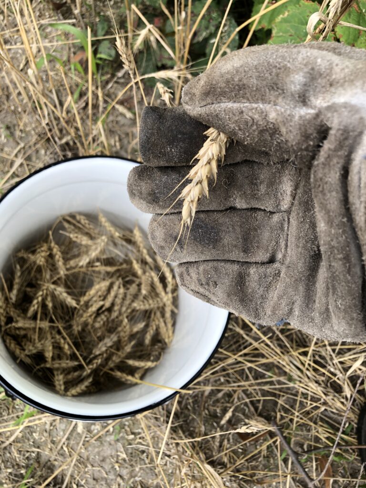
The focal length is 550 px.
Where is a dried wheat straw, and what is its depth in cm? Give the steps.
Location: (200, 178)
Edges: (163, 266), (219, 131)
Size in pixels = √((219 − 163)² + (266 − 131)²) = 146 px
Actual size ≈ 8.5 cm
Depth = focal length × actual size ÷ size in pixels = 550 × 8.5 ÷ 146 = 32.0 cm
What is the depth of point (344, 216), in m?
0.304
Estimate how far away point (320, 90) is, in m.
0.294
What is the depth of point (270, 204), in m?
0.371
